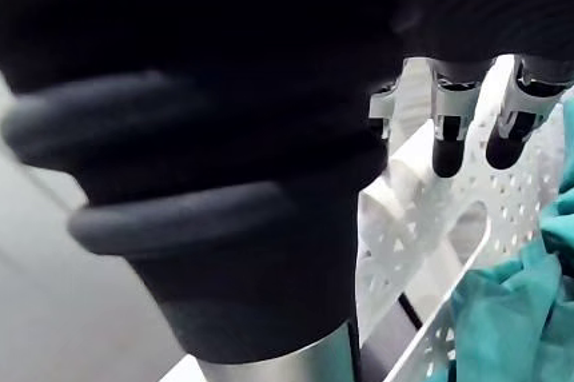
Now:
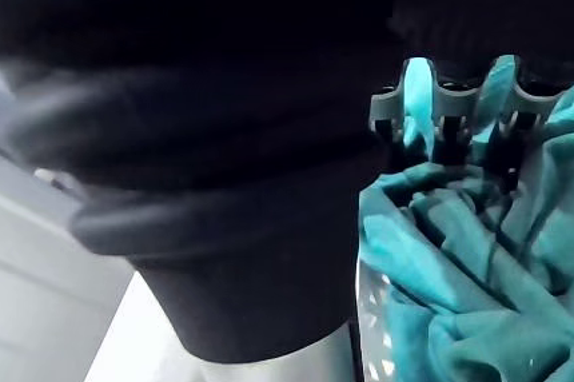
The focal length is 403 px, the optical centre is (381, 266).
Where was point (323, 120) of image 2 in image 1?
on the gripper
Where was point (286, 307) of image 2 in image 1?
on the gripper
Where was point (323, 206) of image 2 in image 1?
on the gripper
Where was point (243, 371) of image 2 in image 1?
on the gripper
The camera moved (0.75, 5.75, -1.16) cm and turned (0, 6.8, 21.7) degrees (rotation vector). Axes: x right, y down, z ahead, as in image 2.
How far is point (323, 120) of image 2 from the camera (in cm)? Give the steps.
Same point in image 1: it moves with the camera, so can't triangulate
Depth ≈ 5.2 cm
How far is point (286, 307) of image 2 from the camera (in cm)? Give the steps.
Same point in image 1: it moves with the camera, so can't triangulate
Depth ≈ 5.9 cm
